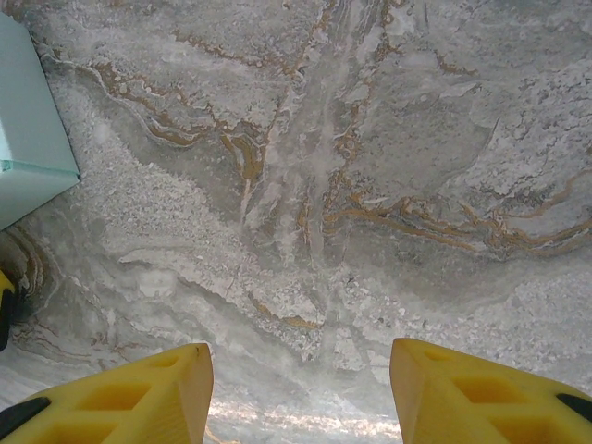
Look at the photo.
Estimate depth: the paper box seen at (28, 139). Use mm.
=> 186
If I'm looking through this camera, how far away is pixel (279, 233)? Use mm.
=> 177
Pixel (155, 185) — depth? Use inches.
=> 7.8
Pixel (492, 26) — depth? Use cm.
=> 15.0
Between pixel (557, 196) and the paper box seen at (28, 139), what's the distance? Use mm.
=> 250
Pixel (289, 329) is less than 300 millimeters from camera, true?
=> yes
